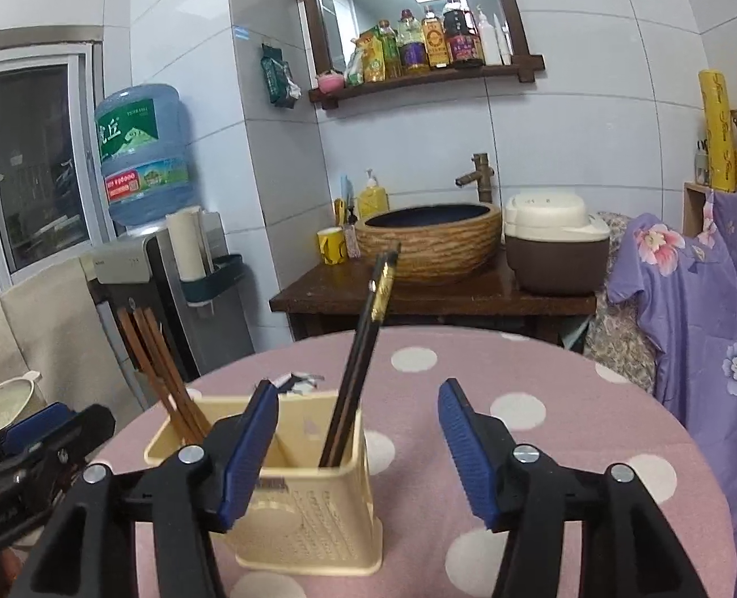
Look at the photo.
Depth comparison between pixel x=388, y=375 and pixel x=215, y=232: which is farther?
Pixel x=215, y=232
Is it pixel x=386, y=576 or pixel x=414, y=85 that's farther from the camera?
Pixel x=414, y=85
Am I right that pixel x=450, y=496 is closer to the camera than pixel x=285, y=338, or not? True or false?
True
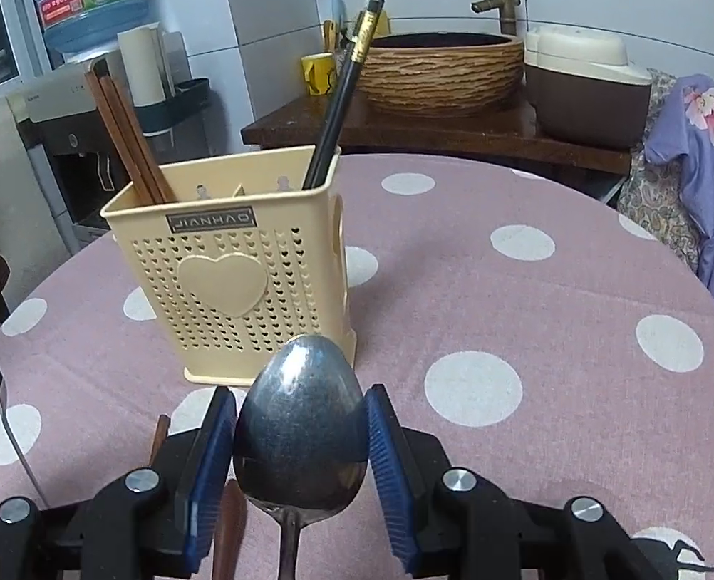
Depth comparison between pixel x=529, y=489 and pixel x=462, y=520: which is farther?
Pixel x=529, y=489
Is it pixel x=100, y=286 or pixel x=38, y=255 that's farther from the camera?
Pixel x=38, y=255
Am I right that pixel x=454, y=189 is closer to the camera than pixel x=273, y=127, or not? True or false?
True
